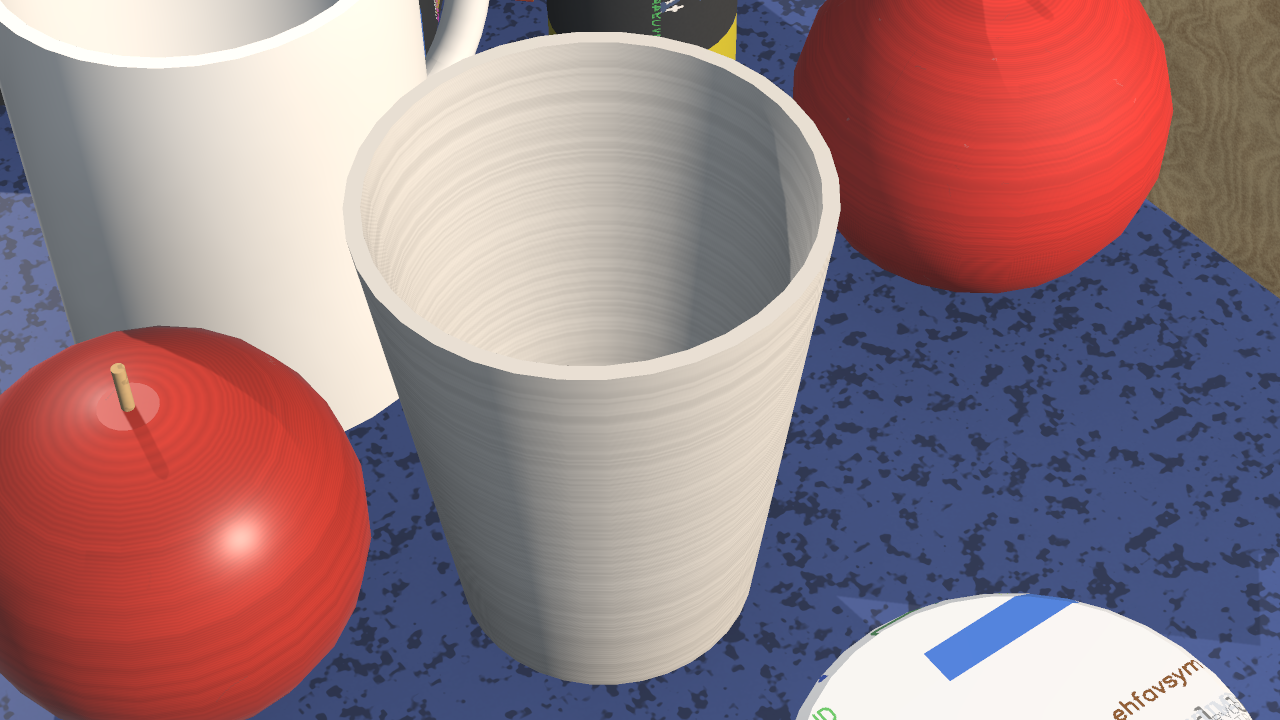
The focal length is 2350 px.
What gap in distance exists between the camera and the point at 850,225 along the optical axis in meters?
0.504

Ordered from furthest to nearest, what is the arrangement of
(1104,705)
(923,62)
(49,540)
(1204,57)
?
(1204,57)
(923,62)
(49,540)
(1104,705)

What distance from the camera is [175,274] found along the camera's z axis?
46.1cm

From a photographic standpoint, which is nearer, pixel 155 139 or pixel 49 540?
pixel 49 540

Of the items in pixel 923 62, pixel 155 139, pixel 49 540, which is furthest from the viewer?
pixel 923 62

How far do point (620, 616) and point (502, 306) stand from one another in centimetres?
6.7

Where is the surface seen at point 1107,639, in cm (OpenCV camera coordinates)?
(6.9, 4.2, 34.8)

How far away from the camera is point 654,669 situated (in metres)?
0.459

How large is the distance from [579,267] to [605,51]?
0.167 feet

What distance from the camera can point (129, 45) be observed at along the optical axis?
51.1cm

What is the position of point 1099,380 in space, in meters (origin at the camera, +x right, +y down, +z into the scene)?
(0.100, 0.004, 0.512)

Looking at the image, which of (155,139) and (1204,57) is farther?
(1204,57)

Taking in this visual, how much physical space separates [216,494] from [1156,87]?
21.6 centimetres

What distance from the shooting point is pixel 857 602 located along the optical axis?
0.473 m

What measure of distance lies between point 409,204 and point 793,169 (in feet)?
0.230

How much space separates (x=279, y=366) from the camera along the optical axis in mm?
439

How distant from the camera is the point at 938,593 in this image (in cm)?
47.5

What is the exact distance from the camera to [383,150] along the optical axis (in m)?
0.413

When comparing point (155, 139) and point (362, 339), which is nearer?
point (155, 139)

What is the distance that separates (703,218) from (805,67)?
7.1 cm

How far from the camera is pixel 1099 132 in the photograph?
1.575 ft

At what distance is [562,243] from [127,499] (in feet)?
0.334

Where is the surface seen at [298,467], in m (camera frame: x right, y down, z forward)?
(-0.061, 0.019, 0.421)
